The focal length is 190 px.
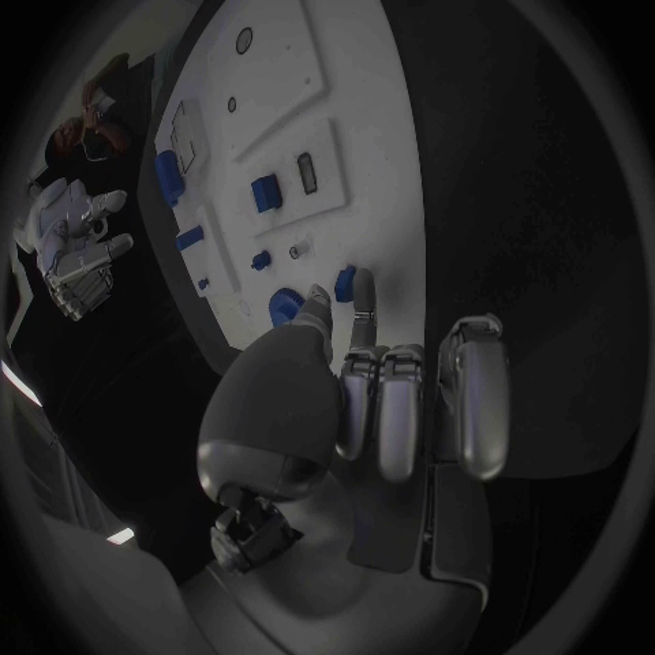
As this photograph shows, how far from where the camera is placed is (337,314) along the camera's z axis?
0.185 meters

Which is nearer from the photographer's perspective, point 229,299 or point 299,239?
point 299,239

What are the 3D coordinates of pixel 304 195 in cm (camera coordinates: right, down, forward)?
(-2.0, -8.3, 13.0)

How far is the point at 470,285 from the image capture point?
0.115 meters

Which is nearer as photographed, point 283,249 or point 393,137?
point 393,137

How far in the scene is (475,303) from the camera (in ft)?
0.386

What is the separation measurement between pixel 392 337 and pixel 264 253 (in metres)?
0.150

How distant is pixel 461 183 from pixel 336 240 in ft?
0.333

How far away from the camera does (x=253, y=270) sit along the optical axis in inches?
8.50

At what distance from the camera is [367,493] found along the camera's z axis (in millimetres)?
61

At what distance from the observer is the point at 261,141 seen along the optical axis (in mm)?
123

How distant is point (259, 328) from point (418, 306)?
224 millimetres

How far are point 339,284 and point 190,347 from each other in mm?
1274

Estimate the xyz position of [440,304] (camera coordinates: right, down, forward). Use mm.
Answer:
(90, -16, 135)

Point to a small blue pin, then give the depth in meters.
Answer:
(343, 283), 0.140 meters

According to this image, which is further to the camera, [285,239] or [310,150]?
[285,239]

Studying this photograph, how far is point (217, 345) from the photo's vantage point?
43.8 centimetres

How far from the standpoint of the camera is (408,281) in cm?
13.3
